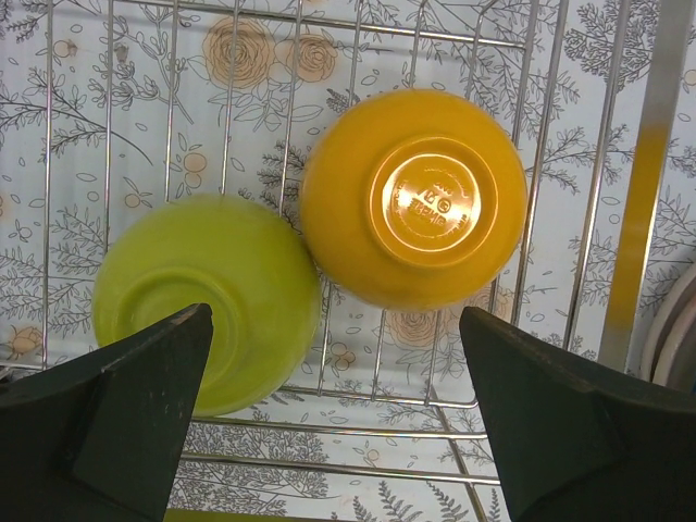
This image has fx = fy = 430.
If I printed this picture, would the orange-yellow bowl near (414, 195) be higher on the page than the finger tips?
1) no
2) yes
2)
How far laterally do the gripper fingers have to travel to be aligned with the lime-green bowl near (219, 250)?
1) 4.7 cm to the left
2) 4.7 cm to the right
1)
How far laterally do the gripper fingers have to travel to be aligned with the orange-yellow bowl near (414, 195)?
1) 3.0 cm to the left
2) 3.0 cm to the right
2)
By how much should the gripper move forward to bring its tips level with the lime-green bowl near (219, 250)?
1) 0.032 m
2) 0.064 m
1)
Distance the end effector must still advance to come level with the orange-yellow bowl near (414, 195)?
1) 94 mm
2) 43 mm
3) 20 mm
2)
